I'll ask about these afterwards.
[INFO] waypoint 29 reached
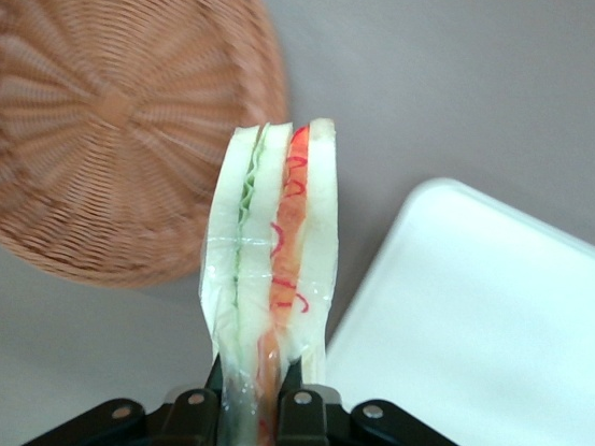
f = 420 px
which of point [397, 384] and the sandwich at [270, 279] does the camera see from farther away point [397, 384]
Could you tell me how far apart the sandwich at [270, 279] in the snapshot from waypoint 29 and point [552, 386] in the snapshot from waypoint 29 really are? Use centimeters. 39.4 centimetres
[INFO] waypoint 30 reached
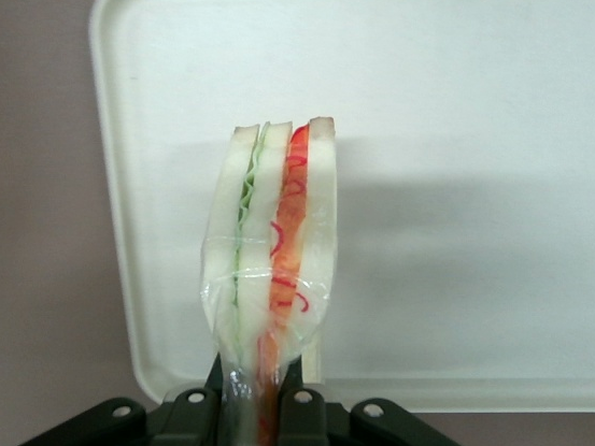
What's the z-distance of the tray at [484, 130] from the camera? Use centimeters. 23.9 centimetres
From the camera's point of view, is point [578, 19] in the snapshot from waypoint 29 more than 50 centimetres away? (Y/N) N
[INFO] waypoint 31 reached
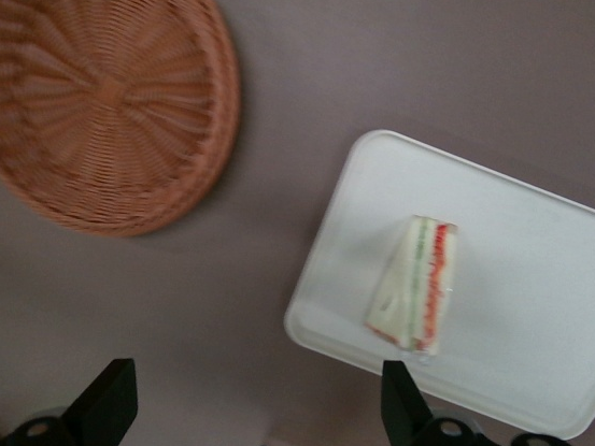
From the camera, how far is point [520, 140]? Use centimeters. 42.6 centimetres
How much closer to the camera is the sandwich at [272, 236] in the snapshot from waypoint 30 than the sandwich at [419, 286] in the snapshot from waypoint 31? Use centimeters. 27.0 centimetres
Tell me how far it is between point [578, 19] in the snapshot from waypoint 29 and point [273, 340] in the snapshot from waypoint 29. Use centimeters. 35.9 centimetres
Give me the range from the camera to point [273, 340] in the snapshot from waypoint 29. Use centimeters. 14.2 centimetres
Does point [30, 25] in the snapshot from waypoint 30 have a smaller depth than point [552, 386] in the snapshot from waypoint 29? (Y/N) Y
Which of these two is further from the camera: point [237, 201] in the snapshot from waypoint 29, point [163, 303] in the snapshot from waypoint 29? point [163, 303] in the snapshot from waypoint 29
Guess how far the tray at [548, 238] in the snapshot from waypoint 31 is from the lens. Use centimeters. 44.4 centimetres
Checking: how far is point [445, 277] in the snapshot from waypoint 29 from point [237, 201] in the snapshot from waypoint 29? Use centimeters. 27.5 centimetres
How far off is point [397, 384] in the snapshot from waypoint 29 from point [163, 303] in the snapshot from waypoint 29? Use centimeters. 24.8 centimetres
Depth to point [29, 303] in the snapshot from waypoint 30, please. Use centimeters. 27.2 centimetres
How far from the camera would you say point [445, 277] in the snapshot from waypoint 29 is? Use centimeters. 38.8 centimetres
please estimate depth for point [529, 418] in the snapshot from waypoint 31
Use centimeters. 49.5 centimetres
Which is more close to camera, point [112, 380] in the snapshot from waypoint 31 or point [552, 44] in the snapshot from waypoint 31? point [112, 380] in the snapshot from waypoint 31
